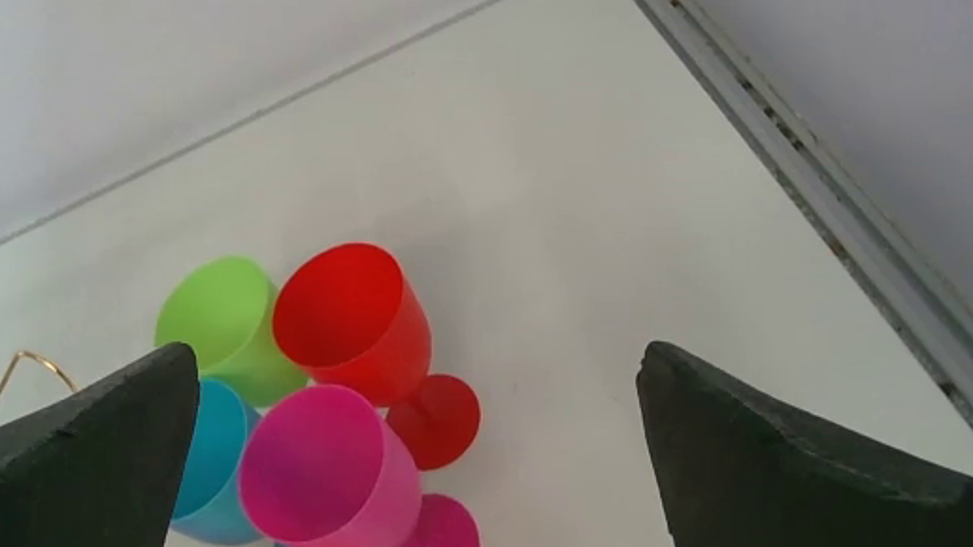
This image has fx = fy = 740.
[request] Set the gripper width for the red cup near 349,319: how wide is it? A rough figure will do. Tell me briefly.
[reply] It measures about 3 inches.
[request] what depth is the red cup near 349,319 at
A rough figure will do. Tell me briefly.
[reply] 18 inches from the camera.
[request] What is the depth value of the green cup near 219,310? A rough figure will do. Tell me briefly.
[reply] Somewhere near 19 inches.
